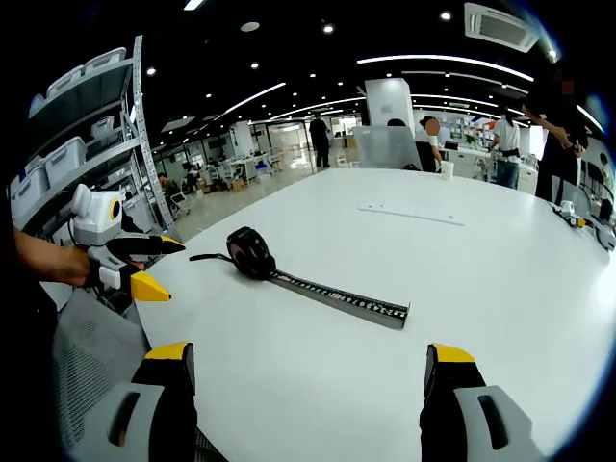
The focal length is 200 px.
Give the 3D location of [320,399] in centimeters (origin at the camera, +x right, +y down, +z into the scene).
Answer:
(1.0, 15.3, 16.0)

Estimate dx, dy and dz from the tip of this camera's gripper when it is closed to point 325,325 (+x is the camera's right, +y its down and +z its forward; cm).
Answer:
(1.5, 4.0, 11.7)

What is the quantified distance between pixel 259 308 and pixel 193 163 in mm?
6592

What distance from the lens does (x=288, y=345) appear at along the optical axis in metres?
0.226

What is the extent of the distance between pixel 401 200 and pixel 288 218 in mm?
333

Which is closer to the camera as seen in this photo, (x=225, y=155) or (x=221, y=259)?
(x=221, y=259)

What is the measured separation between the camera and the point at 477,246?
30.4 cm

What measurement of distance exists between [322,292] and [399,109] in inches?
187.07

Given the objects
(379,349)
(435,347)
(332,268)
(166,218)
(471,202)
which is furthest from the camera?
(166,218)

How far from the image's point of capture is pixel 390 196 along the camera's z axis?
580mm

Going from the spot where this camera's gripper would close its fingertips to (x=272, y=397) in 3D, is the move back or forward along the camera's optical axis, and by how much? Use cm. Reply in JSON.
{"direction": "forward", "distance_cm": 4.2}

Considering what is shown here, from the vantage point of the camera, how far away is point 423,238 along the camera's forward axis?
367mm

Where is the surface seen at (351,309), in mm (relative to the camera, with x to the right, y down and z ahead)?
(53, 82, 250)

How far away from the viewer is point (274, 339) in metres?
0.236

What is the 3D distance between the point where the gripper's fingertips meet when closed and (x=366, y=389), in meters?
0.103

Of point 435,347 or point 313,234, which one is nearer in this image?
point 435,347

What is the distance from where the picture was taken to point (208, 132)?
5177 mm

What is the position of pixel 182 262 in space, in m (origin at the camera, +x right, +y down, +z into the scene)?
(-0.344, 0.045, 0.468)

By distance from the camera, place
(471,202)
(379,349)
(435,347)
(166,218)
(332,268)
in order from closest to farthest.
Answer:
(435,347), (379,349), (332,268), (471,202), (166,218)

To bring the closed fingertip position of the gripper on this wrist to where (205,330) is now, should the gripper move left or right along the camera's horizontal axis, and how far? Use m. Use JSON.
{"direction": "left", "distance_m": 0.165}

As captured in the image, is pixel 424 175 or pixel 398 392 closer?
pixel 398 392

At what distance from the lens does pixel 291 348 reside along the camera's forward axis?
8.69 inches

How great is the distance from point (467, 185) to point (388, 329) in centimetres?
74.5

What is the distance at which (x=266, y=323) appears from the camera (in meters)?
0.260

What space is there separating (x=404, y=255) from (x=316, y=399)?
0.891ft

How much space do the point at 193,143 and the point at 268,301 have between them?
22.640ft

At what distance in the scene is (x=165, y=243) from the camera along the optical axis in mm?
258
